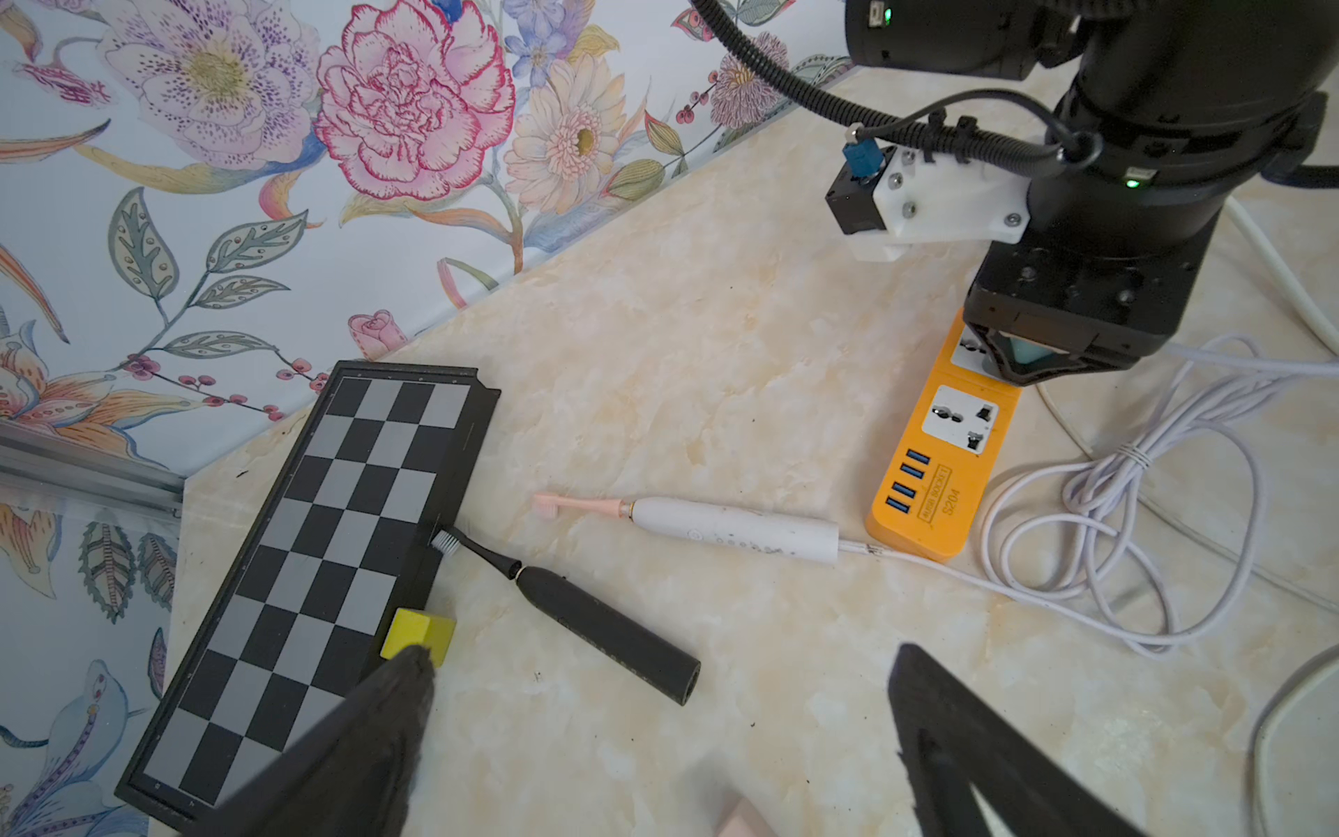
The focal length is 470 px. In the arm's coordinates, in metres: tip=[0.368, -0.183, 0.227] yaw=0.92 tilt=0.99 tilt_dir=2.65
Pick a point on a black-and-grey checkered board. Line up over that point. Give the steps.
Black-and-grey checkered board: at (290, 646)
Spot straight below the gripper: (753, 681)
Offset right in the image ≈ -0.310 m
Offset up in the image ≈ 0.021 m
Image right, in the arm's axes = (cos(yaw), sin(yaw)) = (cos(0.92), sin(0.92)) = (0.606, 0.796)
Image up, in the arm's axes = (-sin(yaw), cos(yaw)) = (-0.796, 0.606)
Move = offset right * image right + offset up * image up = -0.310 * (0.606, 0.796) + 0.021 * (-0.796, 0.606) = (-0.205, -0.234) m
Target = tip + move = (0.368, -0.183) + (-0.205, -0.234) = (0.163, -0.417) m
Distance to move = sqrt((-0.205)^2 + (-0.234)^2) = 0.311 m
Lined up before the move (within 0.02 m)? 0.311 >= 0.02, so no
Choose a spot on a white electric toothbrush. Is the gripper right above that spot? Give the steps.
White electric toothbrush: at (769, 533)
Spot straight below the gripper: (753, 681)
Offset right in the image ≈ 0.019 m
Offset up in the image ≈ 0.075 m
Image right, in the arm's axes = (cos(yaw), sin(yaw)) = (cos(0.92), sin(0.92)) = (0.606, 0.796)
Image up, in the arm's axes = (-sin(yaw), cos(yaw)) = (-0.796, 0.606)
Move = offset right * image right + offset up * image up = 0.019 * (0.606, 0.796) + 0.075 * (-0.796, 0.606) = (-0.048, 0.061) m
Target = tip + move = (0.368, -0.183) + (-0.048, 0.061) = (0.320, -0.122) m
Distance to move = sqrt((-0.048)^2 + 0.061^2) = 0.078 m
Lined up (within 0.02 m)? 0.078 >= 0.02, so no
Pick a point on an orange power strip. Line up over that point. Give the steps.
Orange power strip: at (932, 489)
Spot straight below the gripper: (753, 681)
Offset right in the image ≈ 0.113 m
Offset up in the image ≈ 0.089 m
Image right, in the arm's axes = (cos(yaw), sin(yaw)) = (cos(0.92), sin(0.92)) = (0.606, 0.796)
Image up, in the arm's axes = (-sin(yaw), cos(yaw)) = (-0.796, 0.606)
Move = offset right * image right + offset up * image up = 0.113 * (0.606, 0.796) + 0.089 * (-0.796, 0.606) = (-0.002, 0.144) m
Target = tip + move = (0.368, -0.183) + (-0.002, 0.144) = (0.366, -0.039) m
Distance to move = sqrt((-0.002)^2 + 0.144^2) = 0.144 m
Lined up before the move (within 0.02 m)? 0.144 >= 0.02, so no
